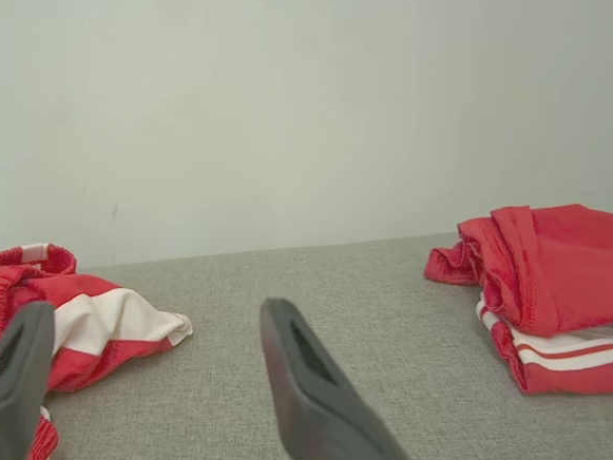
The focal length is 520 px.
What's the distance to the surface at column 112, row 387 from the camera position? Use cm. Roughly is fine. 27 centimeters.
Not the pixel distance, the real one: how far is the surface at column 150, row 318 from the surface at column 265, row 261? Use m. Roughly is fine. 0.17 meters.
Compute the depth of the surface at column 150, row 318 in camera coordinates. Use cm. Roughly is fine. 29 centimeters.
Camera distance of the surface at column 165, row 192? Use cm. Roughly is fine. 62 centimeters.
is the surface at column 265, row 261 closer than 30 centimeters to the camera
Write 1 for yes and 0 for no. 0
